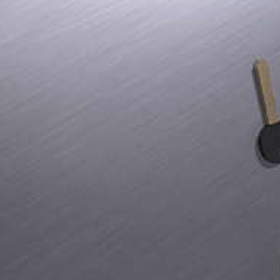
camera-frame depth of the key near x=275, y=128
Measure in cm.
22.5 cm
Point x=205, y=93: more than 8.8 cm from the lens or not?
Yes
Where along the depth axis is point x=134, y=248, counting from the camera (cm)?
21.1 cm
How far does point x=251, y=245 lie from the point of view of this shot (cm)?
23.4 cm
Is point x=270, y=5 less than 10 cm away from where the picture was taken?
No
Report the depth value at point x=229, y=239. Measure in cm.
22.9 cm
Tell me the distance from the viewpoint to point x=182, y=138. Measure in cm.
21.1 cm
